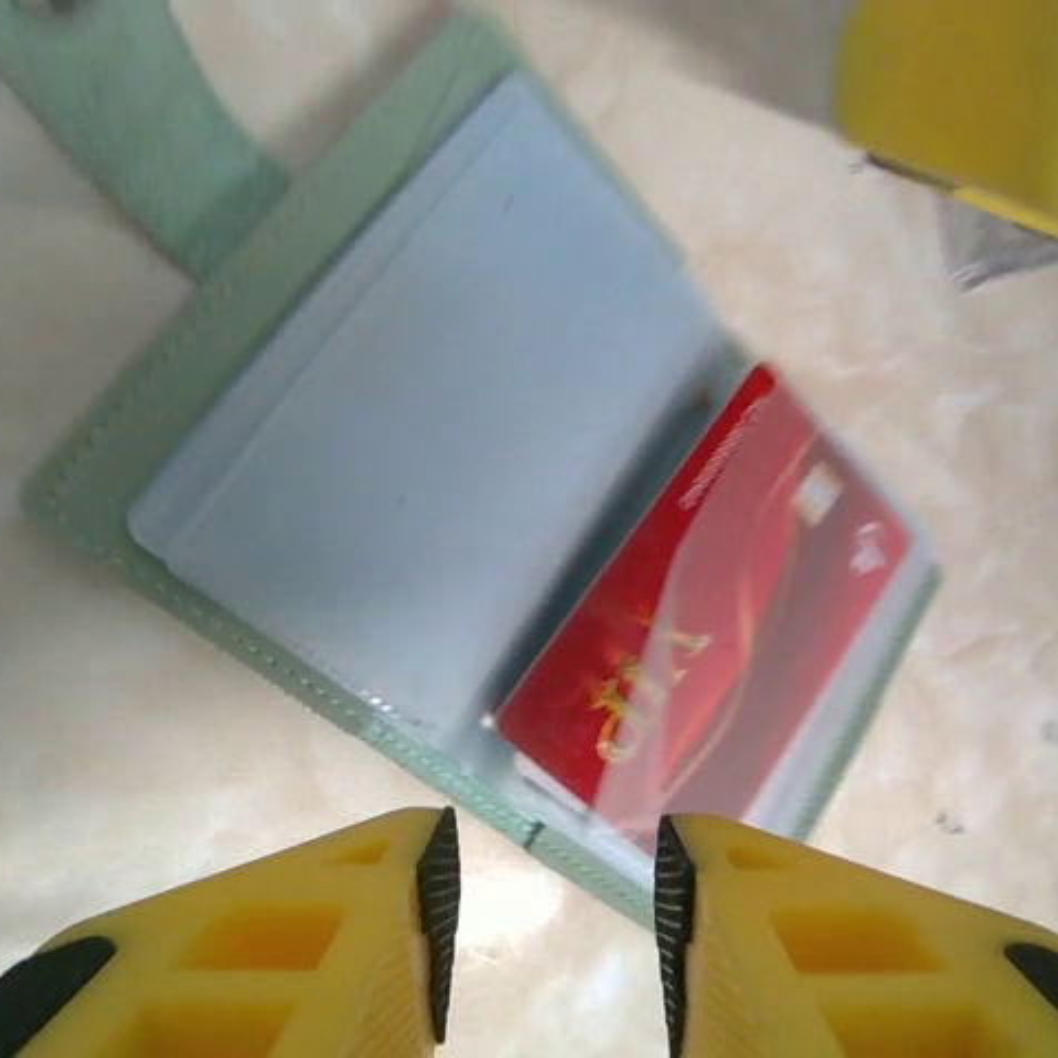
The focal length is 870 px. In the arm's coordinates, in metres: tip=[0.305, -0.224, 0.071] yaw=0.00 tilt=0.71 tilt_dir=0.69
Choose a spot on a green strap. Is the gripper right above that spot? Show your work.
Green strap: at (104, 71)
Going straight down, the gripper lands at: (376, 743)
Error right in the picture ≈ -0.038 m
Error up in the picture ≈ 0.097 m
Picture right, in the arm's axes = (cos(yaw), sin(yaw)) = (cos(0.00), sin(0.00)) = (1.000, 0.000)
Picture up, in the arm's axes = (-sin(yaw), cos(yaw)) = (0.000, 1.000)
Move = error right × picture right + error up × picture up = -0.038 × (1.000, 0.000) + 0.097 × (0.000, 1.000) = (-0.038, 0.097) m
Goal = tip + move = (0.305, -0.224) + (-0.038, 0.097) = (0.267, -0.127) m
Distance to move = √((-0.038)² + 0.097²) = 0.104 m
Lined up (within 0.02 m)? 0.104 ≥ 0.02, so no
